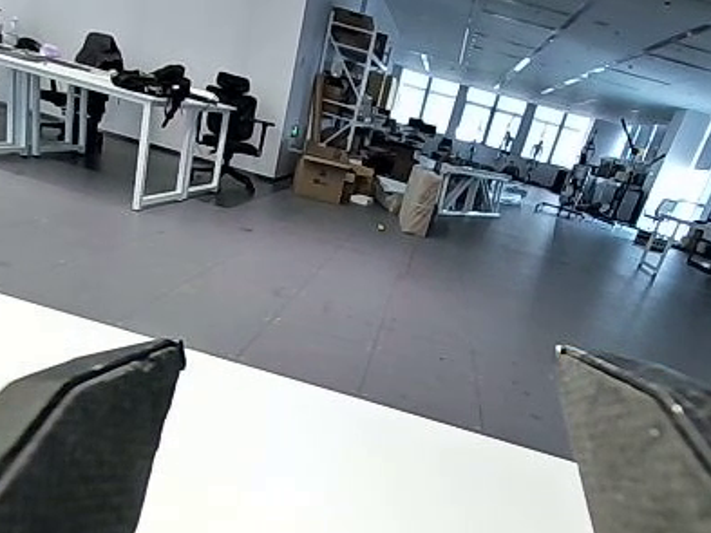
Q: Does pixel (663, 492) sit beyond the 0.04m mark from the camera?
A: yes
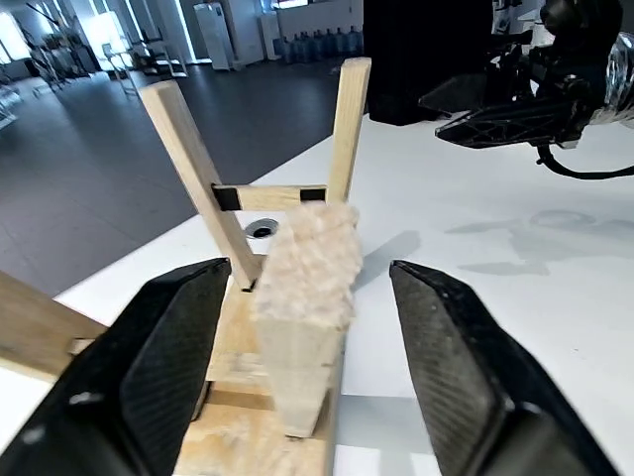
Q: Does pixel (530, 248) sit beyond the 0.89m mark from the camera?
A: no
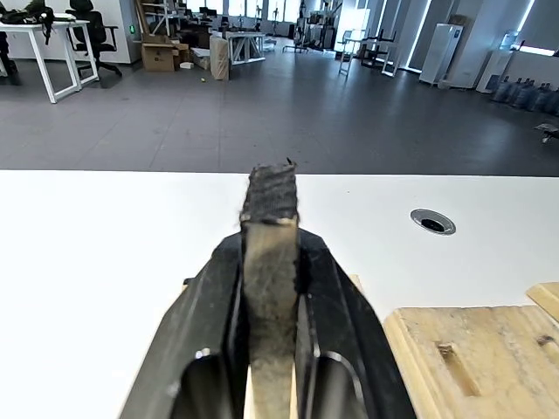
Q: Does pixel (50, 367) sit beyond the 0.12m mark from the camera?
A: yes
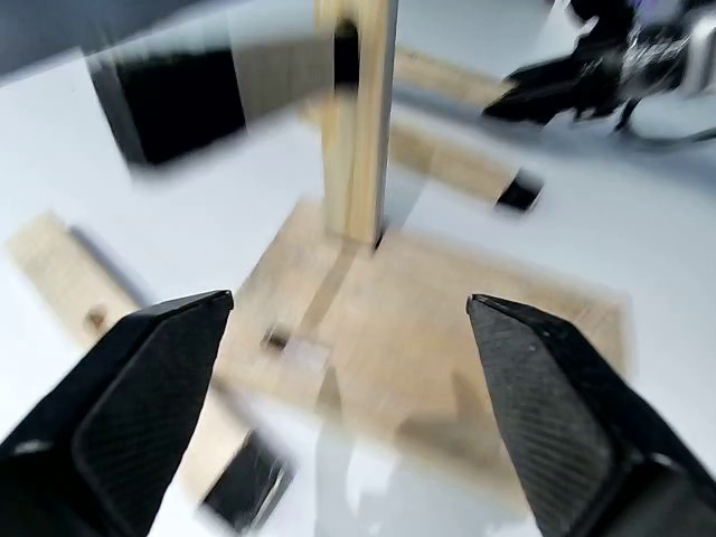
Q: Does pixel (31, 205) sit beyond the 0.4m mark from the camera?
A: no
